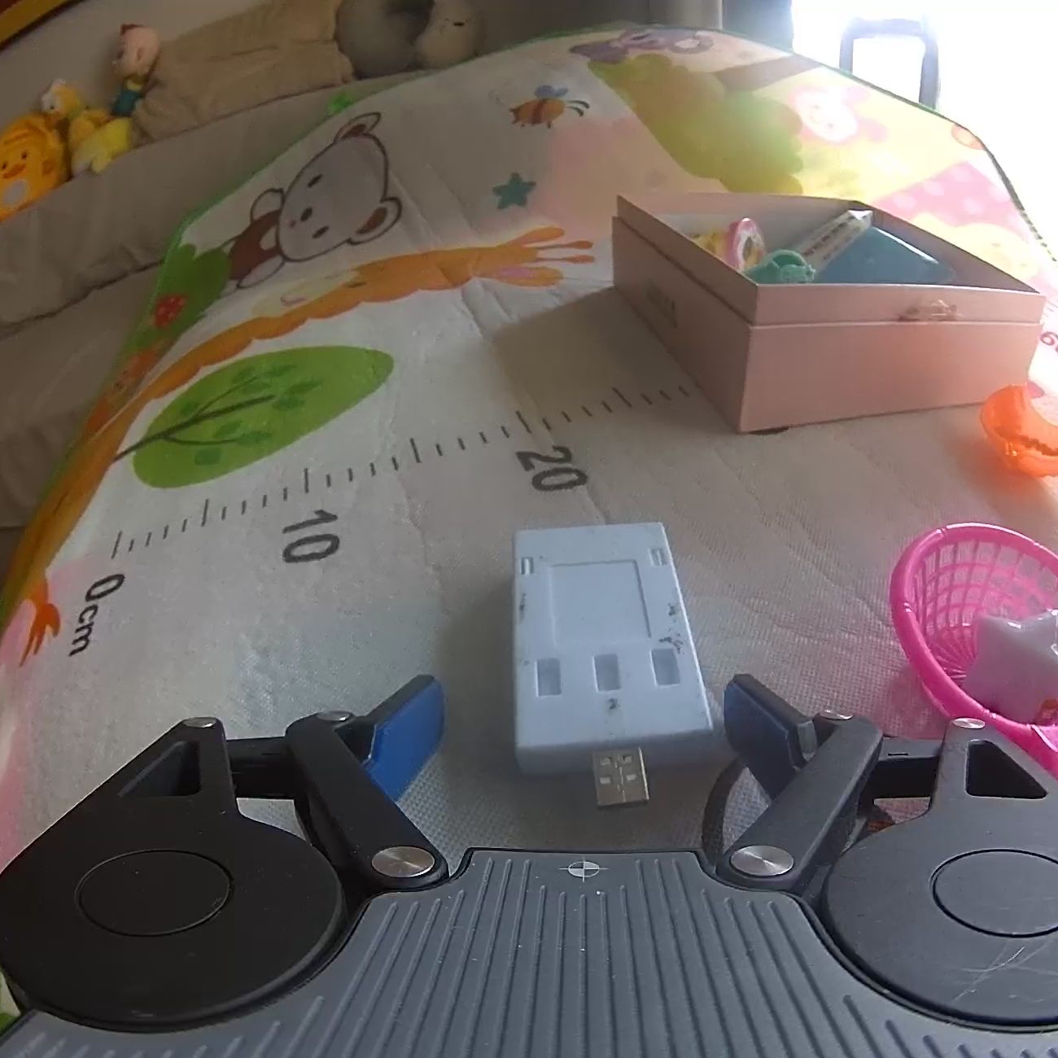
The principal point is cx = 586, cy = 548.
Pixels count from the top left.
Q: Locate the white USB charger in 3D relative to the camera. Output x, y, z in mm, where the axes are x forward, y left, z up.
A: (149, -6, -26)
